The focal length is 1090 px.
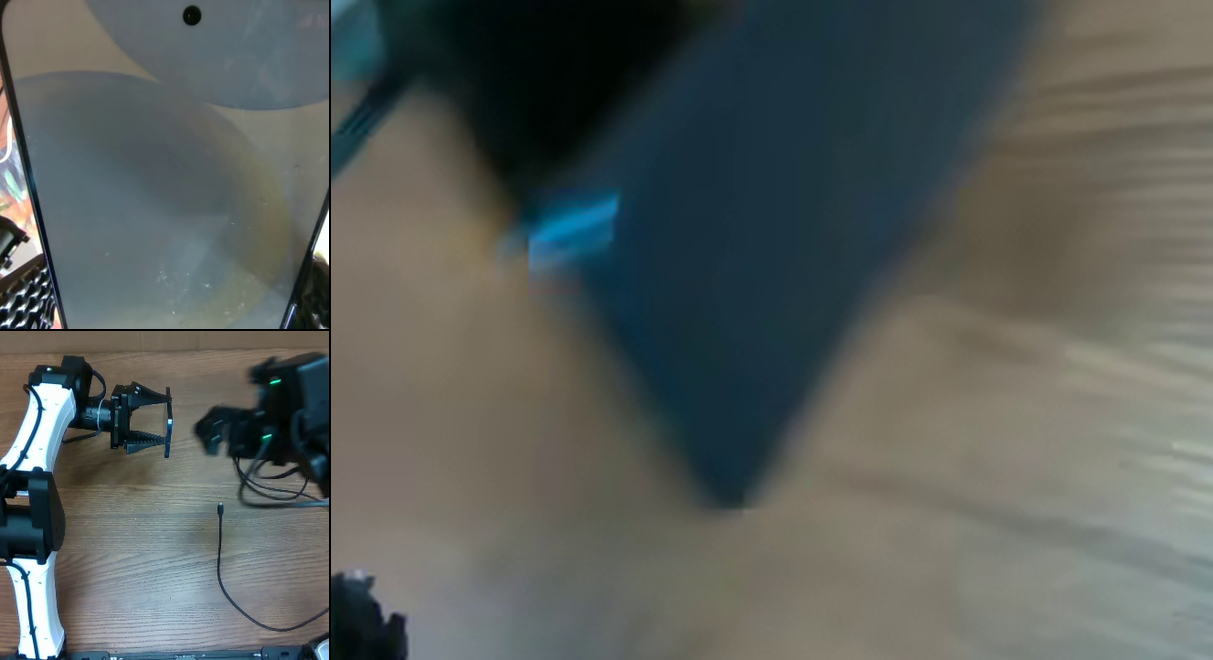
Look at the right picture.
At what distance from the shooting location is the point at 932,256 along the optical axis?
1.474 feet

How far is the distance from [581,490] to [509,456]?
5.1 cm

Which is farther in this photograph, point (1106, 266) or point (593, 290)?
point (1106, 266)

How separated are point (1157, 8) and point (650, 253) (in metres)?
0.318

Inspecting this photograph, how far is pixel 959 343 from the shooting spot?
17.28 inches

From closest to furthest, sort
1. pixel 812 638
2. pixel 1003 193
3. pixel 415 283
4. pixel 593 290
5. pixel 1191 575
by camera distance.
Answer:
pixel 593 290, pixel 1191 575, pixel 1003 193, pixel 812 638, pixel 415 283

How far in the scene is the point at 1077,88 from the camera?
16.47 inches

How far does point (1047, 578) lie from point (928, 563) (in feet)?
0.164

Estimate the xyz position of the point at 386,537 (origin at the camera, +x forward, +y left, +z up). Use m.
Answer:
(0.627, 0.200, -0.109)

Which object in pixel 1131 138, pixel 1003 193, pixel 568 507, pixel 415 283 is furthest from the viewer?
pixel 415 283

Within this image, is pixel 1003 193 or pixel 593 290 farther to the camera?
pixel 1003 193

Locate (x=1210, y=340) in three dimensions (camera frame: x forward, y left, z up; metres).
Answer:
(0.378, -0.160, -0.004)

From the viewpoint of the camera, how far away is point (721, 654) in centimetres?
49.2

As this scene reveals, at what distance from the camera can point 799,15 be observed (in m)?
0.172

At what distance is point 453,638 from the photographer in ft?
1.929

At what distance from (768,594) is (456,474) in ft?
0.667

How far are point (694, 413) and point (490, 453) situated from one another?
0.433 metres

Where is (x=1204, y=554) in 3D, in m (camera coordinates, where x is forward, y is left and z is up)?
(0.373, -0.154, -0.080)

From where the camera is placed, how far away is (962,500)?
0.431 m

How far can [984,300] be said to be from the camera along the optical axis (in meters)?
0.435

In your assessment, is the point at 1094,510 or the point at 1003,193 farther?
the point at 1003,193

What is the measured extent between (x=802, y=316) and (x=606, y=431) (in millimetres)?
361

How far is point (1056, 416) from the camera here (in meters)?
0.411
